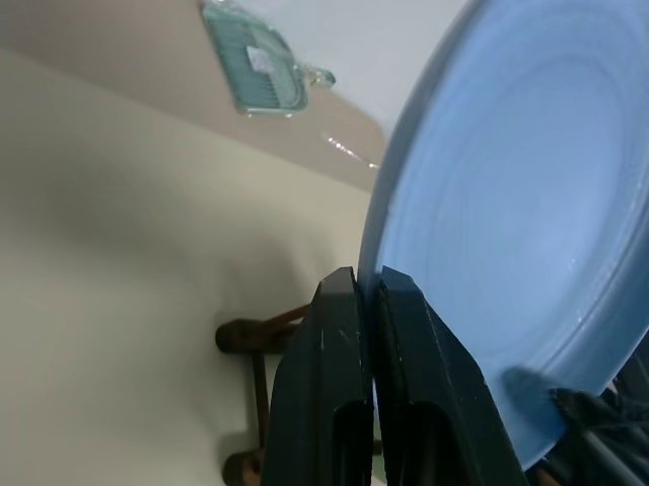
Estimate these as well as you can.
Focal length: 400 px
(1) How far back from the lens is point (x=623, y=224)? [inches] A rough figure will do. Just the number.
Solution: 7
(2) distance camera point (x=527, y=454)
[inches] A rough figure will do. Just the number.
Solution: 7
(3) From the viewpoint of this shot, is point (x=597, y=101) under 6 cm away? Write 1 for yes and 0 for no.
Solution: 0
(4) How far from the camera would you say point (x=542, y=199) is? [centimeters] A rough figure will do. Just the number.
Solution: 15
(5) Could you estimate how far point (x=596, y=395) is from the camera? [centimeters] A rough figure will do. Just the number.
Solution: 21
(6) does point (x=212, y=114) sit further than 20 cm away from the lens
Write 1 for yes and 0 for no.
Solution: 1
